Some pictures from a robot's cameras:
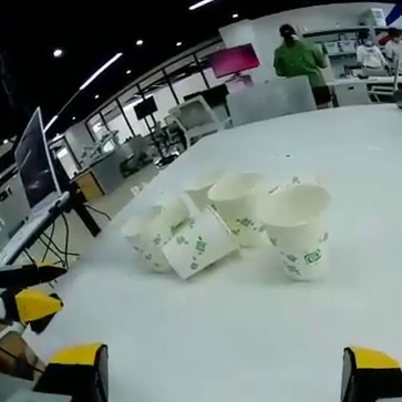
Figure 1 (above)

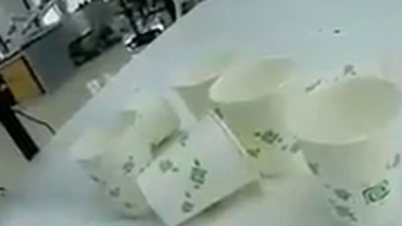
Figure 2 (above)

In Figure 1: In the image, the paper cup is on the right.
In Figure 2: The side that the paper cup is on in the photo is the right.
